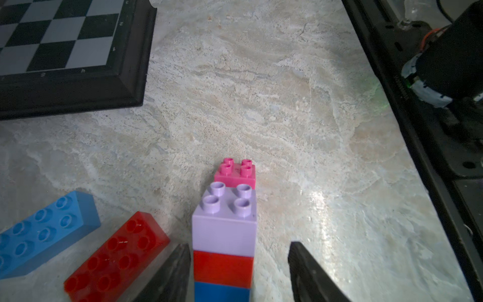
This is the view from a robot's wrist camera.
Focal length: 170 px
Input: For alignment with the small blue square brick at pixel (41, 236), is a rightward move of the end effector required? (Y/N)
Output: N
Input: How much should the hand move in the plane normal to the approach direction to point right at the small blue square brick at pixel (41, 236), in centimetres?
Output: Left 14.9 cm, down 2.1 cm.
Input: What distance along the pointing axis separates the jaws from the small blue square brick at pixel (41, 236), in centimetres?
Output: 2.5 cm.
